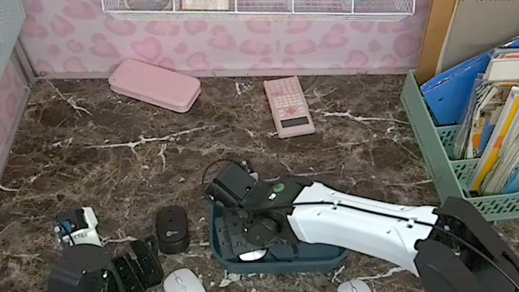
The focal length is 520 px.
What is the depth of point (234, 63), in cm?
125.5
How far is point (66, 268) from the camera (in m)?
0.571
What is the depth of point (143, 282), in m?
0.704
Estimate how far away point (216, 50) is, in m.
1.220
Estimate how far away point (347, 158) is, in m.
1.080
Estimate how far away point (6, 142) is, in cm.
117.0
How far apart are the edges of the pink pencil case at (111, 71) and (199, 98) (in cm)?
22.1
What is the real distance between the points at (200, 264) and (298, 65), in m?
0.550
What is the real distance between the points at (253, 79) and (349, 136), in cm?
26.8
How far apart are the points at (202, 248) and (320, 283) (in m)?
0.219
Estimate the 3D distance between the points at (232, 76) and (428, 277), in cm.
80.6
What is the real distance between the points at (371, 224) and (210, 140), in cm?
58.7
